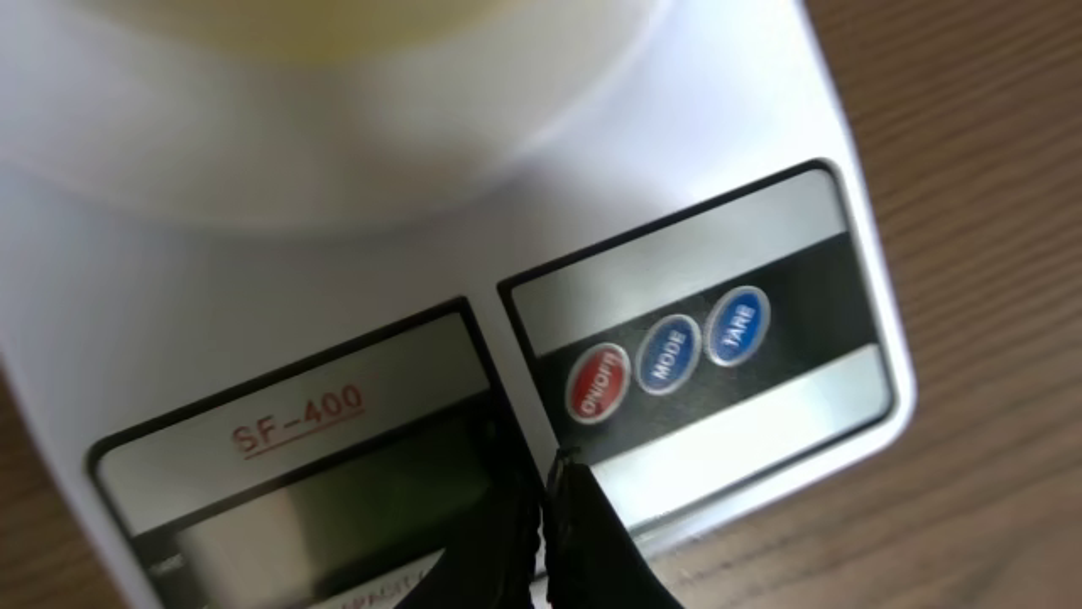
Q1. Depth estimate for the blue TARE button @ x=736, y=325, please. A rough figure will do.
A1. 10 centimeters

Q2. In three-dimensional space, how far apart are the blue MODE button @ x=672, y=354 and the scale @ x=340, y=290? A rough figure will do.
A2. 6 centimeters

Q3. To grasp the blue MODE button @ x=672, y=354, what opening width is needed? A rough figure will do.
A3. 1 centimeter

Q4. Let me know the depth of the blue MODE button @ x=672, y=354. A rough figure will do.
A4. 10 centimeters

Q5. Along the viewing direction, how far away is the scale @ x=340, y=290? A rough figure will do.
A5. 9 centimeters

